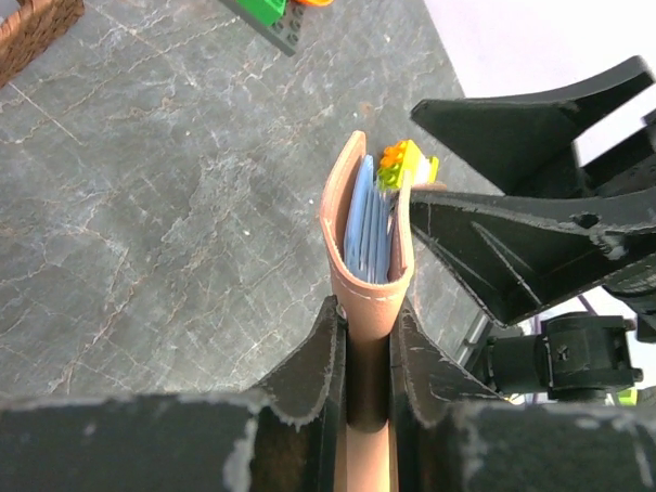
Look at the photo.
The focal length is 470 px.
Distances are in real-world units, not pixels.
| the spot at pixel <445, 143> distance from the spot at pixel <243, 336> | 17.5 centimeters |
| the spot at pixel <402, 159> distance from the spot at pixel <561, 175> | 21.5 centimeters |
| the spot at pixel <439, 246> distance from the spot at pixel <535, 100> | 10.3 centimeters |
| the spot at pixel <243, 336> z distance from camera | 31.1 centimeters |
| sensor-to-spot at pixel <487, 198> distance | 19.0 centimeters |
